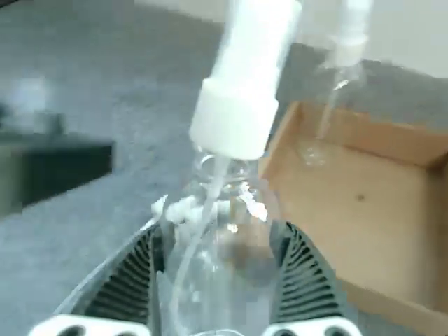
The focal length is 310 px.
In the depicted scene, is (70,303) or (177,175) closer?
(70,303)

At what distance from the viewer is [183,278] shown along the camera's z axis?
10.2cm

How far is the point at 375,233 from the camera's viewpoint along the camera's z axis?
250 millimetres

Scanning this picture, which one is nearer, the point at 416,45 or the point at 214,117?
the point at 214,117

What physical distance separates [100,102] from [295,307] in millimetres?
352

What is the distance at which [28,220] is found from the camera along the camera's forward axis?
0.27 m

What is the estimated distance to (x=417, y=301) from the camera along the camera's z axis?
21.6 cm

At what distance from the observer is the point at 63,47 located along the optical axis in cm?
45.3

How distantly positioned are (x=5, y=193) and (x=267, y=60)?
11.6 cm

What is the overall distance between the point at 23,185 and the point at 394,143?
0.921 ft

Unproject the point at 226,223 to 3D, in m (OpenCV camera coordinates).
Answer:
(-0.002, 0.016, 0.093)

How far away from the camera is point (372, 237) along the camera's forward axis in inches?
9.76

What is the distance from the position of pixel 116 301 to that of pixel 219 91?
0.193ft

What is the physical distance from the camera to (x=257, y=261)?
100 millimetres

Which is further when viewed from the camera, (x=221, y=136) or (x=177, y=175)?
(x=177, y=175)

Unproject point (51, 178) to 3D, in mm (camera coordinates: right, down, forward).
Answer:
(-78, 5, 137)

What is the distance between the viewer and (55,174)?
5.41 inches
